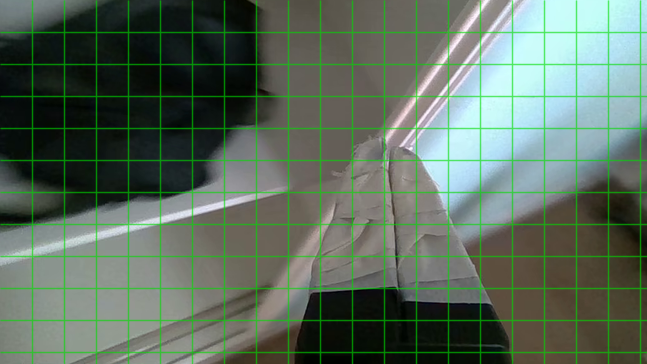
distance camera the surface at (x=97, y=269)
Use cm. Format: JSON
{"value_cm": 91.9}
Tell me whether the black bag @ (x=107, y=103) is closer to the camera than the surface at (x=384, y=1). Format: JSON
{"value": true}
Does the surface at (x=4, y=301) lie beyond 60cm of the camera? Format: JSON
{"value": true}
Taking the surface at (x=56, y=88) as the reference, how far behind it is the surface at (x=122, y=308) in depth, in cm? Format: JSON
{"value_cm": 38.2}
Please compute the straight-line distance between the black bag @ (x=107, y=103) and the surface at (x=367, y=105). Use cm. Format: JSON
{"value_cm": 47.8}
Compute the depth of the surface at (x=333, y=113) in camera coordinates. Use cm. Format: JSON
{"value_cm": 76.7}
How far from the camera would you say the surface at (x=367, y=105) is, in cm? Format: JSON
{"value_cm": 81.6}
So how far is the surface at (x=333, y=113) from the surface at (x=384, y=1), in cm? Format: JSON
{"value_cm": 23.9}
